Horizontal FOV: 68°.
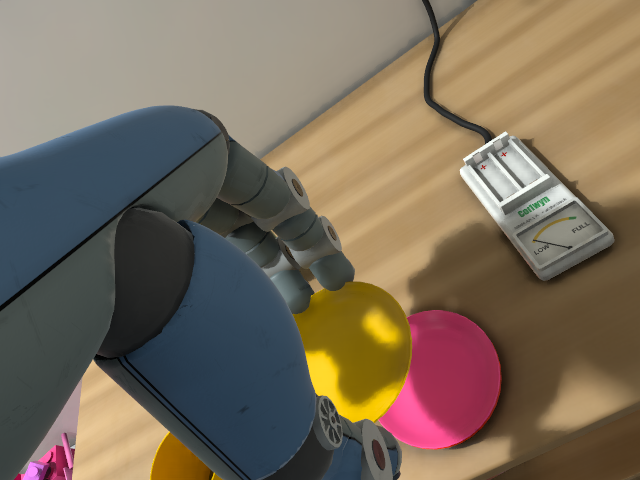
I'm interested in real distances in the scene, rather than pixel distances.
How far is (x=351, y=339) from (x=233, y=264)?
0.549 ft

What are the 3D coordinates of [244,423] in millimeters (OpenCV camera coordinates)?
(-20, 49, 126)

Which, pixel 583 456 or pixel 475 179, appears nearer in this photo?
pixel 475 179

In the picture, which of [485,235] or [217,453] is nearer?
[217,453]

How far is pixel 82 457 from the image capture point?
18.84 inches

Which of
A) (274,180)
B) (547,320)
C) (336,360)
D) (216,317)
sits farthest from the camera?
(547,320)

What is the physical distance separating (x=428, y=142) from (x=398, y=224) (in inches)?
3.53

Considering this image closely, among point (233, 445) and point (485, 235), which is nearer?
point (233, 445)

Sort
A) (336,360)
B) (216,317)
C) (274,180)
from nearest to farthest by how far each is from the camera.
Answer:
(216,317), (274,180), (336,360)

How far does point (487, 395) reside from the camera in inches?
11.55

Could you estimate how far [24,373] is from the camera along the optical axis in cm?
7.8

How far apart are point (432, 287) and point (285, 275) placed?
0.127m

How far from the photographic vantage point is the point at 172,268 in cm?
11.2

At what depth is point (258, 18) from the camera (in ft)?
1.563

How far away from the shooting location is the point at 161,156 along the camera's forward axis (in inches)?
5.41

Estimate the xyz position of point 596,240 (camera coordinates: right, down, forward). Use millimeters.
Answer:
(176, 0, 301)

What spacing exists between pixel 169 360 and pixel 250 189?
4.72 inches

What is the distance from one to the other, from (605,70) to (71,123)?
0.508 metres

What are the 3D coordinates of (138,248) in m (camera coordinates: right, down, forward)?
(-0.042, 0.002, 0.109)

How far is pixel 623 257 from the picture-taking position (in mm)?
299

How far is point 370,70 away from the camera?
54.8 centimetres

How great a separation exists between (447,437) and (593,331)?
110 millimetres

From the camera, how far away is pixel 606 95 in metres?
0.365
